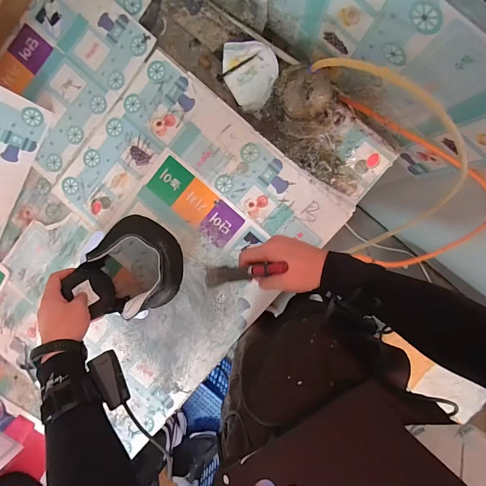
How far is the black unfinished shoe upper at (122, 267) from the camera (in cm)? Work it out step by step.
Endpoints: (172, 235), (91, 319)
Physical size ~ 21.3 cm
Size in the image = sqrt((172 - 91)**2 + (319 - 235)**2) = 117 px
Focal length ~ 310 px
Depth = focal length * physical size / size in the image = 310 * 21.3 / 117 = 56.4 cm
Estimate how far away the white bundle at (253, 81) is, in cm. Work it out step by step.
Endpoints: (251, 40), (251, 112)
Physical size ~ 14.2 cm
Size in the image = 112 - 40 = 72 px
Depth = focal length * physical size / size in the image = 310 * 14.2 / 72 = 61.1 cm
